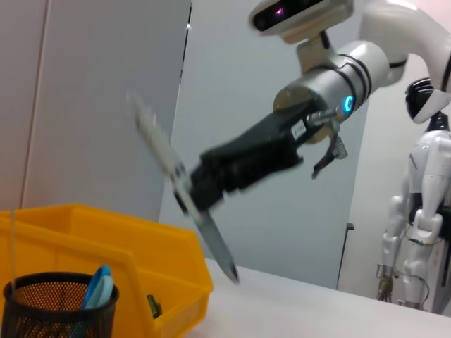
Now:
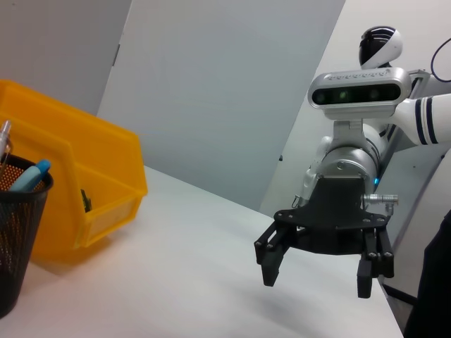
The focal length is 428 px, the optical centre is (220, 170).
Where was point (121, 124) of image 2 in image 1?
[181, 223]
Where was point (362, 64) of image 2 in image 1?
[411, 117]
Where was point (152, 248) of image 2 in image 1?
out of view
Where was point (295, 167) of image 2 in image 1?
[368, 234]
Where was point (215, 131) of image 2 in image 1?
[272, 212]
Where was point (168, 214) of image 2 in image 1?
[239, 306]
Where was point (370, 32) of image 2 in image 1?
[410, 86]
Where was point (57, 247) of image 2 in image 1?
out of view
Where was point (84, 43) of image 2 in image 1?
[137, 156]
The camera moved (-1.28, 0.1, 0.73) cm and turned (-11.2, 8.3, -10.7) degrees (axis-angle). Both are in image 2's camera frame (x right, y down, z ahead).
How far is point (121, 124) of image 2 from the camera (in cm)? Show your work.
In image 1: (181, 223)
Lens distortion: small
Corrected for the turn = (181, 223) rotated by (11.2, -8.3, 10.7) degrees = (116, 125)
Parallax in x = 116 − 121 = -5 px, too small to triangulate
Depth by eye ≈ 89.1 cm
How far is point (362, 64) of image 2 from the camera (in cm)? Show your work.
In image 1: (411, 117)
Lens distortion: small
Corrected for the turn = (411, 117) rotated by (11.2, -8.3, 10.7) degrees = (360, 65)
Parallax in x = 360 − 362 = -2 px, too small to triangulate
Depth by eye ≈ 205.1 cm
